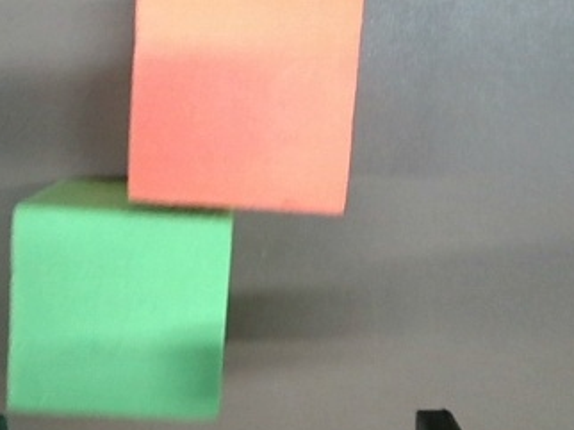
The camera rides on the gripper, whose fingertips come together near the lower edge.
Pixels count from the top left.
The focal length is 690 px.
Question: Please report the distance between the fingertips and the green block at (120, 304).
Answer: approx. 4.5 cm

